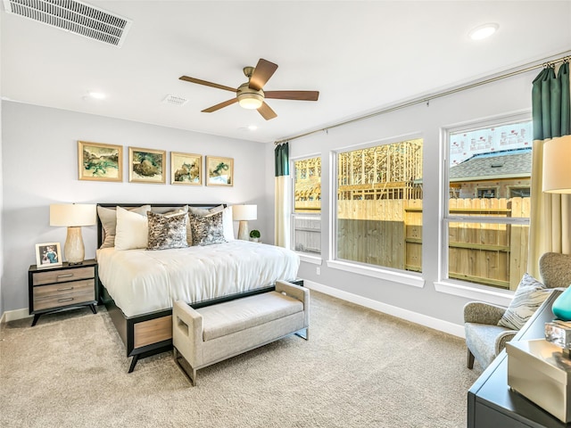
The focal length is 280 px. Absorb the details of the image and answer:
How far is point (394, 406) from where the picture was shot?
194 cm

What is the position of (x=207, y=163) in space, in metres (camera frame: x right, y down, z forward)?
(-1.34, -0.87, 4.88)

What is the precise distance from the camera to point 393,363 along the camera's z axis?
2463 millimetres

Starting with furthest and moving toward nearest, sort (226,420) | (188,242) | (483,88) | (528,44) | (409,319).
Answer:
(188,242) > (409,319) > (483,88) > (528,44) > (226,420)

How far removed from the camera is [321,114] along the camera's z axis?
3.89 meters

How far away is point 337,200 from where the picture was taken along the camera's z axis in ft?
14.5

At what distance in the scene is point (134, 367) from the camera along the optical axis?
2.35m

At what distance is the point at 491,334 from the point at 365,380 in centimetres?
97

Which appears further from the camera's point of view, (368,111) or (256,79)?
(368,111)

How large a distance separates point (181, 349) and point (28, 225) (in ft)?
9.12

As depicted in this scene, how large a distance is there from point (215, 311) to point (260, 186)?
11.1 ft

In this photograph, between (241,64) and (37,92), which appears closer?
(241,64)

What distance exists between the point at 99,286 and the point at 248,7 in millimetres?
3597

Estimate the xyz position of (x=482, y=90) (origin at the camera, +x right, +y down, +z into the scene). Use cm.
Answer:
(193, -121, 278)

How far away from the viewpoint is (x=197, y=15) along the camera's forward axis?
1874mm

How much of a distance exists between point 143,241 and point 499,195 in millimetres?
4076

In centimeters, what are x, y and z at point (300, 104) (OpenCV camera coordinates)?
(18, -135, 350)

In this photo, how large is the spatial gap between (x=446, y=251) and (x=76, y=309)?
4614 mm

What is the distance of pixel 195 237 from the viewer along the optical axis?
396 cm

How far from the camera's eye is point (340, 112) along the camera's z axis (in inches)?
150

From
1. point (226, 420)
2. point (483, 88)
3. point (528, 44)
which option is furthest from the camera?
point (483, 88)

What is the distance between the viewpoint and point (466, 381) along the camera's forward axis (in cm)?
219

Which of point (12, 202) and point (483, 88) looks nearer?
point (483, 88)
